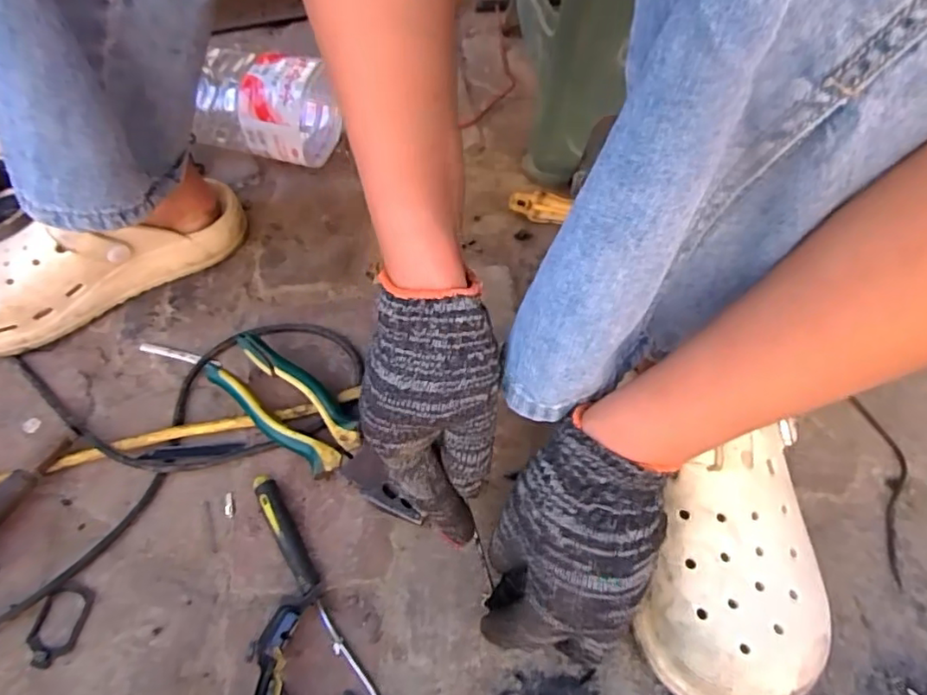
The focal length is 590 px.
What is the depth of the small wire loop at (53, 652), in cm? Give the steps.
Opposite edges: (79, 582), (38, 669)
True size ≈ 6.1 cm
Size in the image = sqrt((79 - 38)^2 + (669 - 582)^2) = 96 px
Depth = focal length * true size / size in the image = 590 * 6.1 / 96 = 37.5 cm
